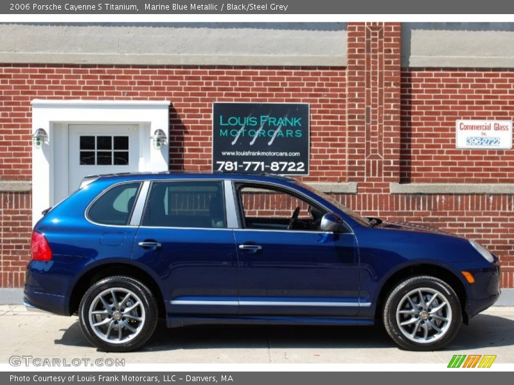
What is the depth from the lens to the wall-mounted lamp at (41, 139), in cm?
1008.6
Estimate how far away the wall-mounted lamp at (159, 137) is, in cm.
1020.3
